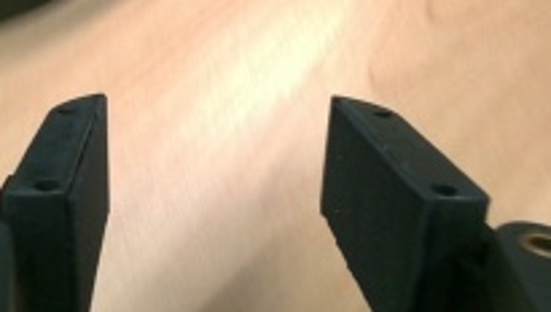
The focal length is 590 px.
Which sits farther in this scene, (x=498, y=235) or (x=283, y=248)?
(x=283, y=248)

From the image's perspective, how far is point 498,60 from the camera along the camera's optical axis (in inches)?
6.75

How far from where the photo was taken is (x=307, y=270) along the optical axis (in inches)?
5.60

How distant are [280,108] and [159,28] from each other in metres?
0.05

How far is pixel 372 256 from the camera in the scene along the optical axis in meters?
0.09

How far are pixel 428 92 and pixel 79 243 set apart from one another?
0.12 meters

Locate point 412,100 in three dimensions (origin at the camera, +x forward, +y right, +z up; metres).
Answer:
(0.165, 0.035, 0.015)

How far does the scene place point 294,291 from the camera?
0.14 m

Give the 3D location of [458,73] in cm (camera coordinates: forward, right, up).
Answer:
(16.9, 4.8, 2.3)

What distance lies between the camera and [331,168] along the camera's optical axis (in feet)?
0.35

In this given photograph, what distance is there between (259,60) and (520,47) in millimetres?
71

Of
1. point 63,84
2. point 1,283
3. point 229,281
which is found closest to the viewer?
point 1,283

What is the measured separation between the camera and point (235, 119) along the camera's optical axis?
160 mm

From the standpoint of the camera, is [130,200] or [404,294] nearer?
[404,294]

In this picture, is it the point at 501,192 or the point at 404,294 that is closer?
the point at 404,294

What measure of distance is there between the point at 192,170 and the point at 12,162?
50 millimetres

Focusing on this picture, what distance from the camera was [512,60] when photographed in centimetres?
17.1

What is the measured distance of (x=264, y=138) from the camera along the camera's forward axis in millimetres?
158

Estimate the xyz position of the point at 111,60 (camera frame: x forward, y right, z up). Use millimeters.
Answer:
(169, -49, 29)

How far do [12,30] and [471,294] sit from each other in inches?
6.04

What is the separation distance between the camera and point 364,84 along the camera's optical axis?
0.17m

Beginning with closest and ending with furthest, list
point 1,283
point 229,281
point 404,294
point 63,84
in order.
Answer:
point 1,283 < point 404,294 < point 229,281 < point 63,84
